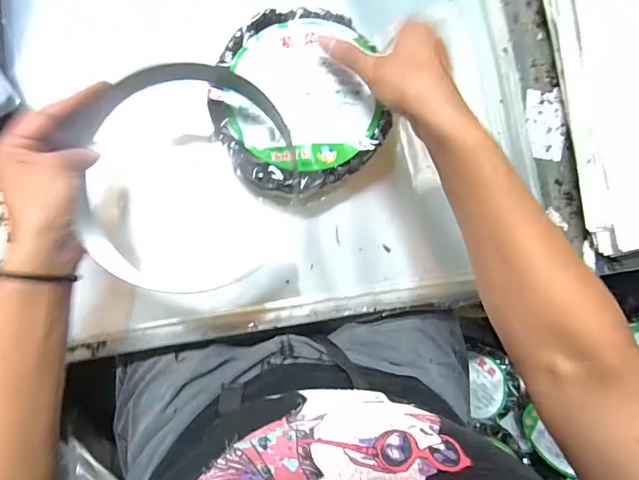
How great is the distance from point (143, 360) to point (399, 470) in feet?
1.076

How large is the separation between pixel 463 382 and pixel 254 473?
341 mm

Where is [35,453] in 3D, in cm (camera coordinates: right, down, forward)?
(-20.2, 15.2, 28.2)

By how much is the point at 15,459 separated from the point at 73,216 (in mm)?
172

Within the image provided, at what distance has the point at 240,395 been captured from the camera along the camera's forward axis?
40.8cm

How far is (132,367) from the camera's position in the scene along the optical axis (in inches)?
17.92

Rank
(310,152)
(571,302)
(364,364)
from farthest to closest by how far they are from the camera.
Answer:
(364,364)
(310,152)
(571,302)

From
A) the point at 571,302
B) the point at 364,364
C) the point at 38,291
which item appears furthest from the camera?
the point at 364,364

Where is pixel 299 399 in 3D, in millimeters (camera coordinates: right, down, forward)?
(-18, 129, 342)

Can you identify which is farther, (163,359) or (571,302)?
(163,359)

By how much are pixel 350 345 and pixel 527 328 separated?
0.194m

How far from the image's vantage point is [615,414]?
0.268 meters

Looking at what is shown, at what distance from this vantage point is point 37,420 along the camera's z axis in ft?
0.932

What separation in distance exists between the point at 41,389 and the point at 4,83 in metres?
0.291

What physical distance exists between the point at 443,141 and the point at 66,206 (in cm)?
29.4

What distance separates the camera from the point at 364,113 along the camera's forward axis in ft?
1.341

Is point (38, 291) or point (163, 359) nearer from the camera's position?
point (38, 291)

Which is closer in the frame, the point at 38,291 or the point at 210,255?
the point at 38,291

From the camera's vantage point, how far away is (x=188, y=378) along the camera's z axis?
43.8cm

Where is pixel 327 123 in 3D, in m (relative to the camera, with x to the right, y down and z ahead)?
(0.006, -0.113, 0.404)

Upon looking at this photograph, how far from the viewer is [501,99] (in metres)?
0.522

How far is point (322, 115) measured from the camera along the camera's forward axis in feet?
1.323

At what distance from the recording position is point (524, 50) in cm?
53.5
